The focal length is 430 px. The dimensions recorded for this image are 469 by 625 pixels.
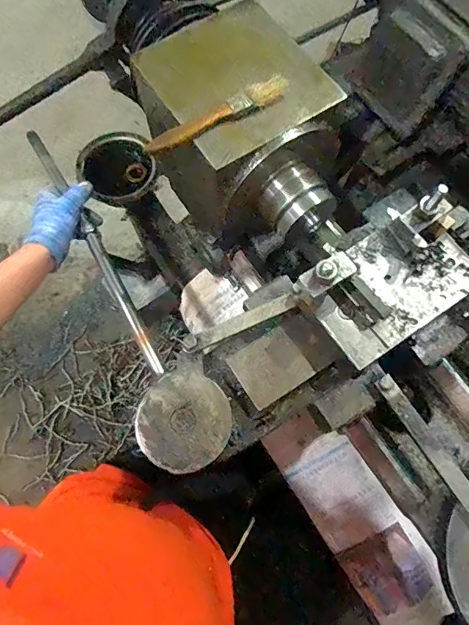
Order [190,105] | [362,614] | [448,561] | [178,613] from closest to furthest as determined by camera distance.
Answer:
[178,613] < [448,561] < [190,105] < [362,614]

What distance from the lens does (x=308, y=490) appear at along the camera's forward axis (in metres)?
0.569

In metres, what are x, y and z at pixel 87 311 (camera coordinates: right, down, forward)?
(-0.490, -0.002, 1.409)

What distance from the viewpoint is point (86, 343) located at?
1.378 metres

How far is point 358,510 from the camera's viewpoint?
54.0 centimetres

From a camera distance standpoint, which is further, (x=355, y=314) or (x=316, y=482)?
(x=316, y=482)

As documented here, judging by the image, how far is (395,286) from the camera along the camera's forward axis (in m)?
0.458

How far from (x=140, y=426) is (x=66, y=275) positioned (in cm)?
115.4

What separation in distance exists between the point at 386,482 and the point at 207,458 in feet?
0.657

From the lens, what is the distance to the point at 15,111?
1.767 feet

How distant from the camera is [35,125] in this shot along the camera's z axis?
582 millimetres

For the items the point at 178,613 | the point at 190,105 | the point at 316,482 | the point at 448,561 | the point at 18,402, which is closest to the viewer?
the point at 178,613

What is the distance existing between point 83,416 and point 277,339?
3.379 ft

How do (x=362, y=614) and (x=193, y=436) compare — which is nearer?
(x=193, y=436)

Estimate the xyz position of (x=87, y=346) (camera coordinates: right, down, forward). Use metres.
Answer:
(-0.479, 0.109, 1.375)

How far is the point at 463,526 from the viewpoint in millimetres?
426

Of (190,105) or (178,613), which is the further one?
(190,105)

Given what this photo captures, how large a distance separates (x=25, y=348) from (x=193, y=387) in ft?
3.679

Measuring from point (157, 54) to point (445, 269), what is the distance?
38.6 centimetres

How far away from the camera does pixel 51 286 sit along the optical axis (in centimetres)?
145.0

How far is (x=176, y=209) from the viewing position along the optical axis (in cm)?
71.2

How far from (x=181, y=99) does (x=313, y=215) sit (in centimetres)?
20.4

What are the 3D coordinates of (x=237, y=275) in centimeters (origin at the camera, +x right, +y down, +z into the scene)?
(0.4, -4.9, 57.1)
